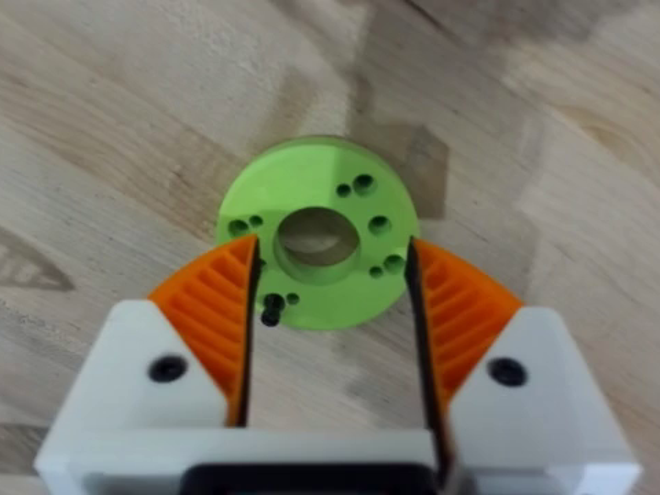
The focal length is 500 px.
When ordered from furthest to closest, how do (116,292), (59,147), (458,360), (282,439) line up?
(116,292) > (59,147) > (458,360) > (282,439)

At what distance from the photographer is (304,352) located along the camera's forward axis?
26.7 centimetres

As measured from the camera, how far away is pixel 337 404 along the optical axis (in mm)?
280

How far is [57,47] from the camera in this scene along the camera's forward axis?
0.209 meters

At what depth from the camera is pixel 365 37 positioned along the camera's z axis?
203 mm

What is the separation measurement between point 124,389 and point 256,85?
5.63 inches

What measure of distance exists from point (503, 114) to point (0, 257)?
251 millimetres

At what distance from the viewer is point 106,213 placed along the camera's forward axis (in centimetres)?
24.0

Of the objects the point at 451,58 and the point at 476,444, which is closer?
the point at 476,444

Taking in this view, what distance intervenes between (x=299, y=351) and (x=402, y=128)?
127 mm

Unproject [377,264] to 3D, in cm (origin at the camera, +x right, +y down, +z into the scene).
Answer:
(2.1, 0.8, 22.2)

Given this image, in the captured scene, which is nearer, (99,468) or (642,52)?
(99,468)

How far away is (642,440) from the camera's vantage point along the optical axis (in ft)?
0.921

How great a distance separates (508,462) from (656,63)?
7.25 inches

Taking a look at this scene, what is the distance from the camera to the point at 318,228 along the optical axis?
23.6 cm

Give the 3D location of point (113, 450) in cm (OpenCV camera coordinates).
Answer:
(-4.1, 3.9, 9.6)

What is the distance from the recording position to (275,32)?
203 millimetres

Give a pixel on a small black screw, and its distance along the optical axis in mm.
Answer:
[272, 310], 228 mm
